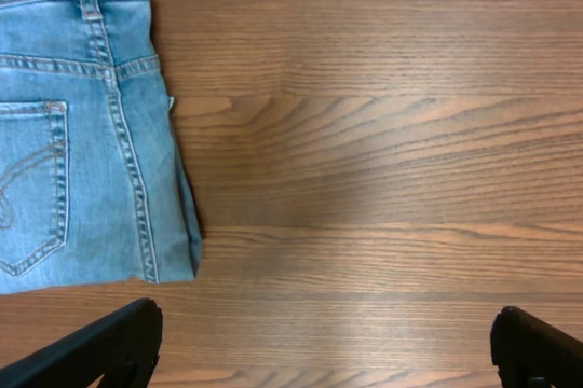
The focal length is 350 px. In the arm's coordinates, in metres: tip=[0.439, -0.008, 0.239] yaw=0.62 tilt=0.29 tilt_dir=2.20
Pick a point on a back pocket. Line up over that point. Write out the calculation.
Back pocket: pixel (24, 125)
Spot straight below the gripper: (328, 189)
Offset right in the picture ≈ -0.245 m
Offset up in the picture ≈ 0.057 m
Picture right, in the arm's axes = (cos(yaw), sin(yaw)) = (cos(0.62), sin(0.62)) = (0.814, 0.581)
Picture up, in the arm's axes = (-sin(yaw), cos(yaw)) = (-0.581, 0.814)
Move = offset right * picture right + offset up * picture up = -0.245 * (0.814, 0.581) + 0.057 * (-0.581, 0.814) = (-0.233, -0.096) m
New position = tip + move = (0.439, -0.008) + (-0.233, -0.096) = (0.206, -0.104) m
Length of the move = sqrt((-0.233)^2 + (-0.096)^2) = 0.252 m
Lined up before the move (within 0.02 m)? 0.252 >= 0.02, so no
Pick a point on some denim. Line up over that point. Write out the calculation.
Denim: pixel (89, 216)
Spot straight below the gripper: (328, 189)
Offset right in the picture ≈ -0.201 m
Offset up in the picture ≈ -0.018 m
Picture right, in the arm's axes = (cos(yaw), sin(yaw)) = (cos(0.62), sin(0.62)) = (0.814, 0.581)
Picture up, in the arm's axes = (-sin(yaw), cos(yaw)) = (-0.581, 0.814)
Move = offset right * picture right + offset up * picture up = -0.201 * (0.814, 0.581) + (-0.018) * (-0.581, 0.814) = (-0.153, -0.131) m
New position = tip + move = (0.439, -0.008) + (-0.153, -0.131) = (0.286, -0.139) m
Length of the move = sqrt((-0.153)^2 + (-0.131)^2) = 0.201 m
Lined up before the move (within 0.02 m)? 0.201 >= 0.02, so no
